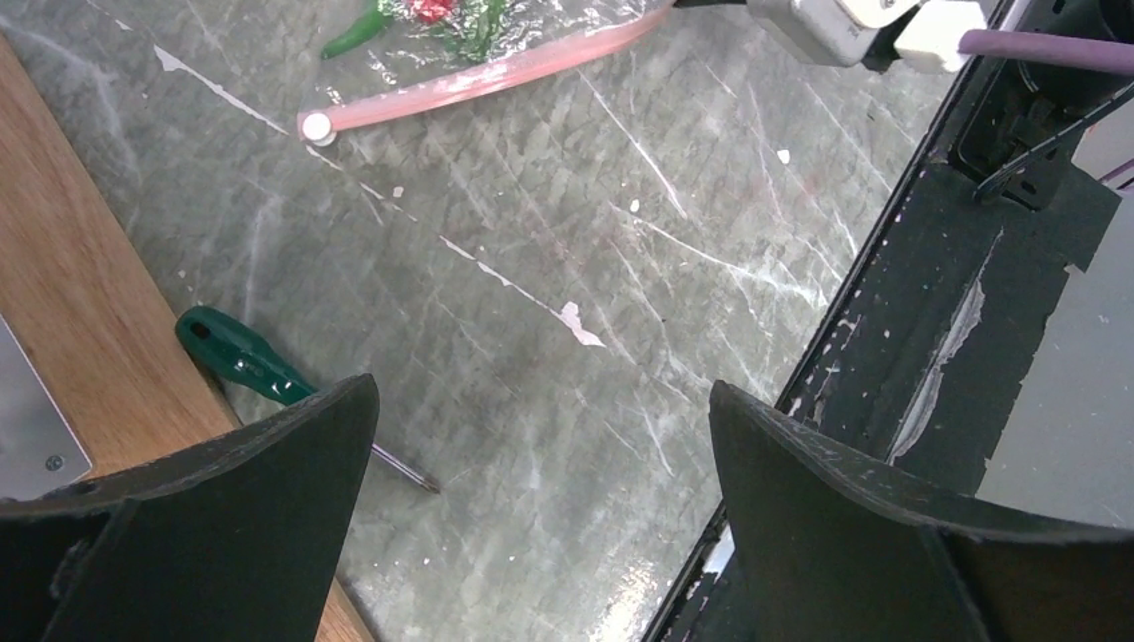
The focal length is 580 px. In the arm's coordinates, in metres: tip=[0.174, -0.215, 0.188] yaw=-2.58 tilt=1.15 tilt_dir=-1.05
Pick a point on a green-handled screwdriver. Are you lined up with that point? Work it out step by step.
Green-handled screwdriver: at (240, 356)
Where the gripper would land if it went straight down: (524, 439)
Error right in the image: about -0.148 m
Error up in the image: about 0.037 m
Image right, in the arm's axes = (cos(yaw), sin(yaw)) = (cos(-2.58), sin(-2.58)) = (-0.846, -0.533)
Image up, in the arm's axes = (-sin(yaw), cos(yaw)) = (0.533, -0.846)
Move = error right * image right + error up * image up = -0.148 * (-0.846, -0.533) + 0.037 * (0.533, -0.846) = (0.145, 0.048) m
New position = tip + move = (0.174, -0.215) + (0.145, 0.048) = (0.319, -0.167) m
Distance to move = sqrt(0.145^2 + 0.048^2) = 0.153 m
Lined up (within 0.02 m)? 0.153 >= 0.02, so no
